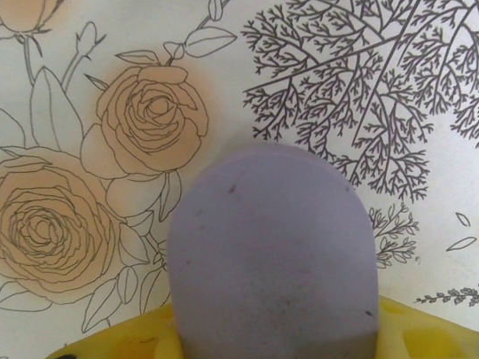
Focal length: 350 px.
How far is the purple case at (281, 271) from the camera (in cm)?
6.6
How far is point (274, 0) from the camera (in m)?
0.077
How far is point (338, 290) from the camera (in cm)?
6.5
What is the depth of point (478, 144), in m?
0.084
